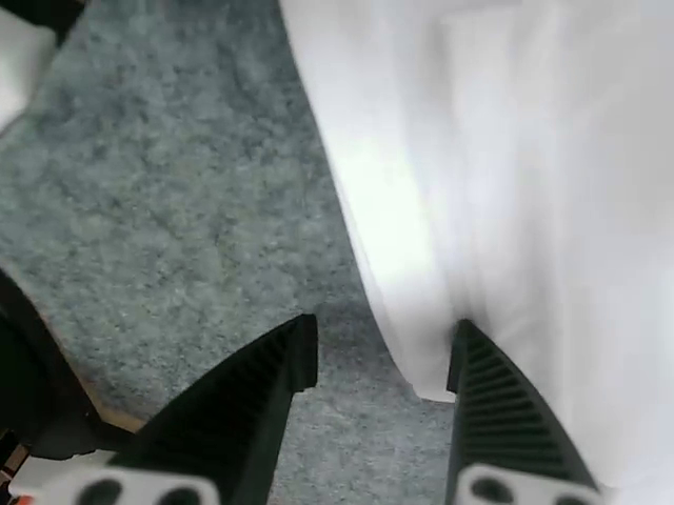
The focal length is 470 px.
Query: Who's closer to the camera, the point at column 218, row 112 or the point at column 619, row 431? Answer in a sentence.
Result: The closer one is the point at column 218, row 112.
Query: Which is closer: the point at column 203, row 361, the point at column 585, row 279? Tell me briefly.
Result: the point at column 585, row 279
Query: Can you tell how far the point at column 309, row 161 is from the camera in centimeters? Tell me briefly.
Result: Roughly 9.8 centimetres from the viewpoint.
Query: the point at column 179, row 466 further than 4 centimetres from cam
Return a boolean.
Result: true
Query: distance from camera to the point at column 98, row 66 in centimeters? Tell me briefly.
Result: Roughly 8.5 centimetres from the viewpoint.
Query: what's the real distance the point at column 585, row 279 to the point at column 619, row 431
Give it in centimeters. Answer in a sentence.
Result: It's about 6.3 centimetres.
